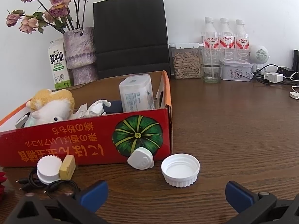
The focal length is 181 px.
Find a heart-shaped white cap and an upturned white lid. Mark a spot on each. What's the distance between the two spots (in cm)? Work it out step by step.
Heart-shaped white cap: pixel (140, 160), depth ≈ 20.5 cm
Upturned white lid: pixel (180, 170), depth ≈ 19.0 cm
Difference in the image plane ≈ 4.6 cm
Depth difference = 20.5 - 19.0 = 1.5 cm
Straight-line distance = sqrt(difference in the image plane^2 + depth difference^2) = sqrt(4.6^2 + 1.5^2) = 4.8 cm
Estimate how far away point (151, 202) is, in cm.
17.0
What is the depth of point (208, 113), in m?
0.34
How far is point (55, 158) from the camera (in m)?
0.20
